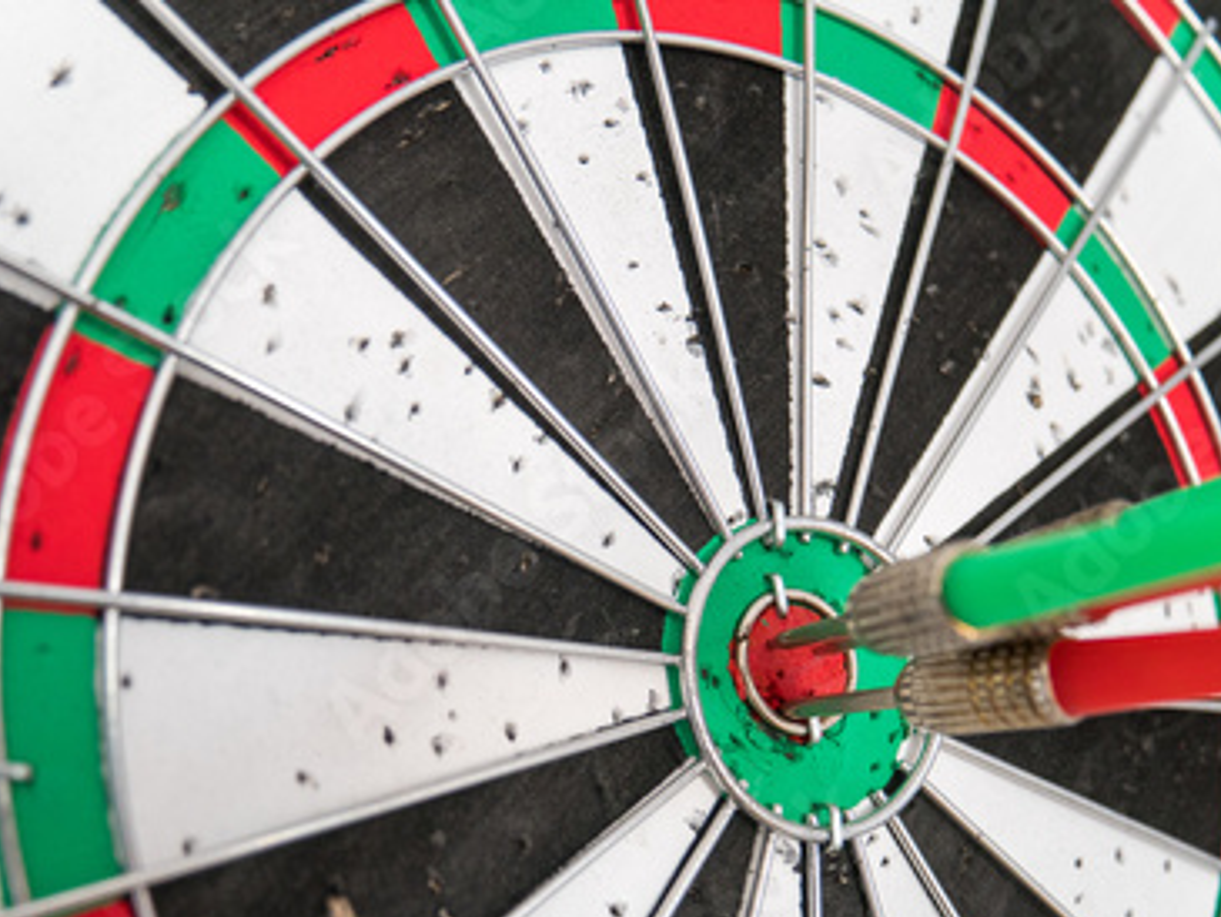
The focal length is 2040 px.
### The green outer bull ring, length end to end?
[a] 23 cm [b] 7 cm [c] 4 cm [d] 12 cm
[c] 4 cm

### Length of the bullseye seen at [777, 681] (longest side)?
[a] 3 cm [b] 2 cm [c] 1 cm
[a] 3 cm

